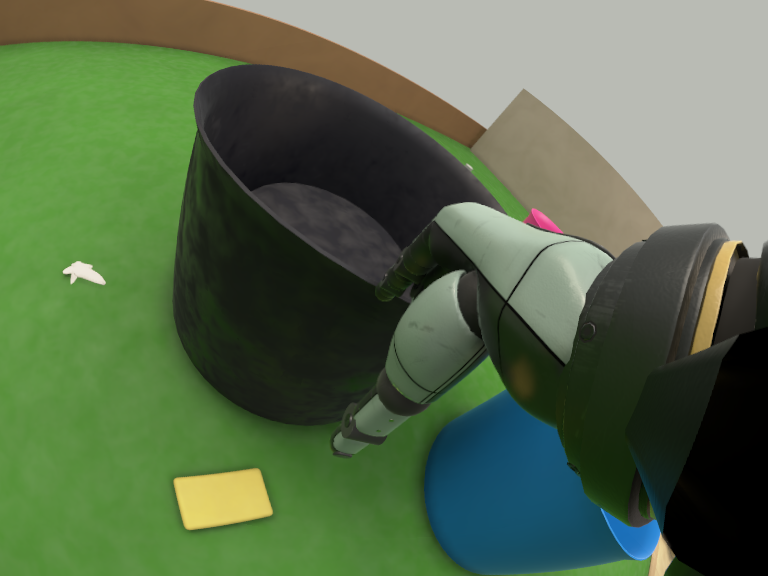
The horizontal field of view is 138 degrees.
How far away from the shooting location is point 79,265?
1.310 feet

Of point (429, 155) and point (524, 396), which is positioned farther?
point (429, 155)

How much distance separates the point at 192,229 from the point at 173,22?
1798mm

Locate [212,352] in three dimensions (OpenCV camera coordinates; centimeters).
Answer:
(-23.3, 8.8, 38.5)

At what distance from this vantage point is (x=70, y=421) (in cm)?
27.2

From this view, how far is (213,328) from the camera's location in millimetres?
349

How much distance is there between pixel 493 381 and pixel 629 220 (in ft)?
8.537

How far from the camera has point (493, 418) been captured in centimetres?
51.2

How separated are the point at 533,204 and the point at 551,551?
3237 millimetres

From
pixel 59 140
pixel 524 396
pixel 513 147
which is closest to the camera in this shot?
pixel 524 396

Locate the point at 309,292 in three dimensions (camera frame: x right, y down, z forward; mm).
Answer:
(-61, 4, 257)

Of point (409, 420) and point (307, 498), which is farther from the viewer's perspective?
point (409, 420)

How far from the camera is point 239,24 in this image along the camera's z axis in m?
1.253

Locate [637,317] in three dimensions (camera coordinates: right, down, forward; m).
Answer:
(0.038, 0.004, 0.037)

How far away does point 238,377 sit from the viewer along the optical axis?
0.393m

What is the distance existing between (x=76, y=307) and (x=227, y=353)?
1.099ft

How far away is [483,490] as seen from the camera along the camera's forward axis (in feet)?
1.403

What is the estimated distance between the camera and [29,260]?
0.327 meters

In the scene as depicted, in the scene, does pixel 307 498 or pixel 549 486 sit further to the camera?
pixel 307 498

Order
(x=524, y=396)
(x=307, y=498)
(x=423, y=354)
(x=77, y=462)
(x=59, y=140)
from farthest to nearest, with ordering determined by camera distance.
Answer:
(x=59, y=140) → (x=307, y=498) → (x=77, y=462) → (x=423, y=354) → (x=524, y=396)

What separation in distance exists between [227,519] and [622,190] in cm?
342.2

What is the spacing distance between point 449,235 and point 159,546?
20.28 inches

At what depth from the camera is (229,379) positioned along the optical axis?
408 millimetres
